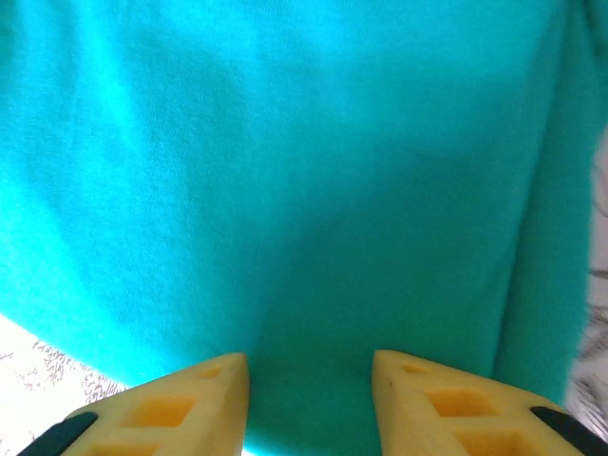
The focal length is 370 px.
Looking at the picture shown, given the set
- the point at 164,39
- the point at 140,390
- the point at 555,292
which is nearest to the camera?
the point at 140,390

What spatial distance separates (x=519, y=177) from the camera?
9.4 cm

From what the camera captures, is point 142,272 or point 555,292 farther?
point 142,272

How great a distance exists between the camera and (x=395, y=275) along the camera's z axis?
0.335ft

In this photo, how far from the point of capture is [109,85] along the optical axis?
124mm

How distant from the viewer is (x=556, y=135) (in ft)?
0.305

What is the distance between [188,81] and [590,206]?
0.118 meters

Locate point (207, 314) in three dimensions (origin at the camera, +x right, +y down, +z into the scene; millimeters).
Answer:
(-31, 27, 114)

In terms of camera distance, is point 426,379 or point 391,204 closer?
point 426,379

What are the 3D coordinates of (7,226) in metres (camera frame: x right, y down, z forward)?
(-0.107, 0.000, 0.131)

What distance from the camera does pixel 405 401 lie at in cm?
6.8

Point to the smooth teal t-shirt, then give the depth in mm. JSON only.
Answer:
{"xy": [286, 171], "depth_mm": 109}

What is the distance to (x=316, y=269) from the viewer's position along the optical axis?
0.107 metres

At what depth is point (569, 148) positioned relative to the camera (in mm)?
92

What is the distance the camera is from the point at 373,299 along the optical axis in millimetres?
103

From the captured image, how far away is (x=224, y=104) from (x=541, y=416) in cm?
10.7

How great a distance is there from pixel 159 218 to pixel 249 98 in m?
0.047

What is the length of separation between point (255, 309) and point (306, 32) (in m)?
0.082
